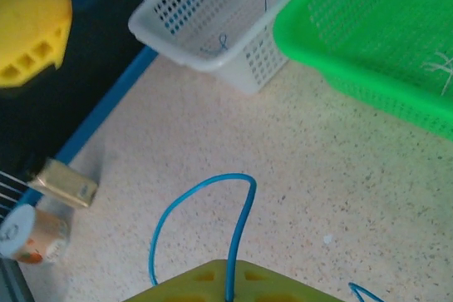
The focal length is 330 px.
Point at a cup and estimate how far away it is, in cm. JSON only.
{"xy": [31, 236], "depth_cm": 42.5}
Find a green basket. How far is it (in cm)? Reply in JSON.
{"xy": [375, 16], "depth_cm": 39.2}
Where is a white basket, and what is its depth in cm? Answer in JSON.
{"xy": [209, 17], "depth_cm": 55.9}
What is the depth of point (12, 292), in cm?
47.3
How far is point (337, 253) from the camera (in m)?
0.290
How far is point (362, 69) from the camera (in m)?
0.256
